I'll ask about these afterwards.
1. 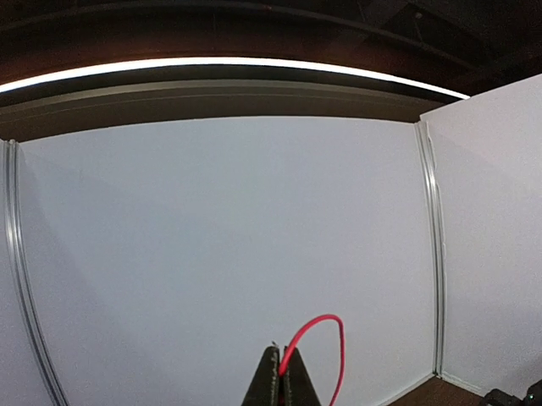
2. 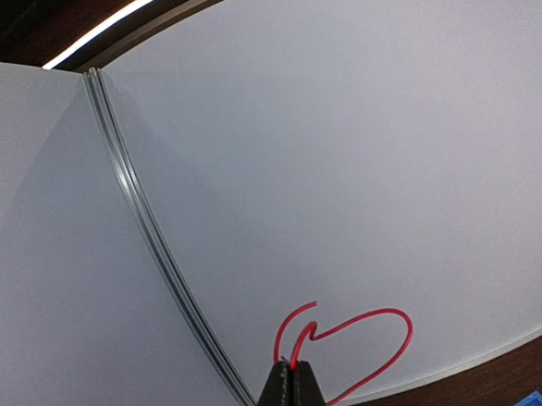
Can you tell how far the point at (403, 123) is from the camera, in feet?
1.7 ft.

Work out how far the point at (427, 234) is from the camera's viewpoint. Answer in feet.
1.8 ft.

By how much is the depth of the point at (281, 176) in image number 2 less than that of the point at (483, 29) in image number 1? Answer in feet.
5.2 ft.

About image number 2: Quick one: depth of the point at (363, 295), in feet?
2.0 ft.

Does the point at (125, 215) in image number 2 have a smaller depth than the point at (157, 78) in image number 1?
Yep.

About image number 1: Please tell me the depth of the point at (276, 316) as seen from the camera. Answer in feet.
2.2 ft.

